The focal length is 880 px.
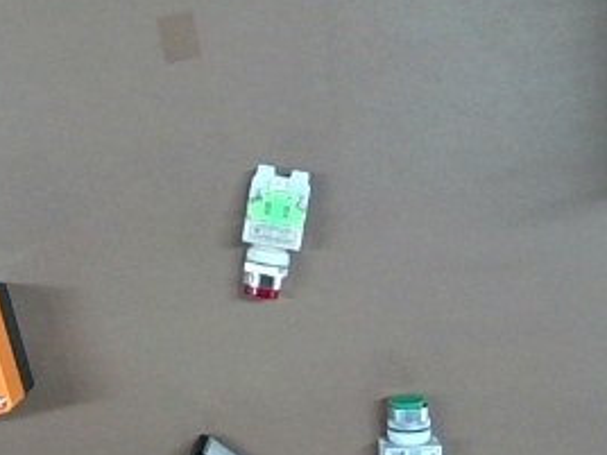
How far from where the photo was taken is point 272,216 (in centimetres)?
55.8

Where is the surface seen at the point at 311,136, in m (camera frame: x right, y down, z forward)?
(0.004, -0.057, 0.581)

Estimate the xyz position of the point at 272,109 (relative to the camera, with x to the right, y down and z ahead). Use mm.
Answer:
(-21, -75, 579)

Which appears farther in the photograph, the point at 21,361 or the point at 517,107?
the point at 517,107

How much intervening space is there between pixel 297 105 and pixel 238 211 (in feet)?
0.255

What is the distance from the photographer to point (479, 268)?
1.948 feet

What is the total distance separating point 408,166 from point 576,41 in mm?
129

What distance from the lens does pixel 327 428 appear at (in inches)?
23.25

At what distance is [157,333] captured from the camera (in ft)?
1.899

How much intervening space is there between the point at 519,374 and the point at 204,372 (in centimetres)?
21.0

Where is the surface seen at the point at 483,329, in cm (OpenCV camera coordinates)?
(11.8, 6.9, 59.6)

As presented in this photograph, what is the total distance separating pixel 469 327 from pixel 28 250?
298 millimetres

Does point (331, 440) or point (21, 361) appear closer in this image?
point (21, 361)

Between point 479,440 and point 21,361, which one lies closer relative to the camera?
point 21,361

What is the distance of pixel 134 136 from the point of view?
57.2cm

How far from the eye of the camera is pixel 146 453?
1.909 feet

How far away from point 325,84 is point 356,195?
0.074 metres

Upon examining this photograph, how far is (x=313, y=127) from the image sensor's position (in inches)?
22.88

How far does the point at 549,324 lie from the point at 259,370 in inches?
7.64

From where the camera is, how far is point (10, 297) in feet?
1.870

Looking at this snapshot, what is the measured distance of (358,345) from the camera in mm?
590
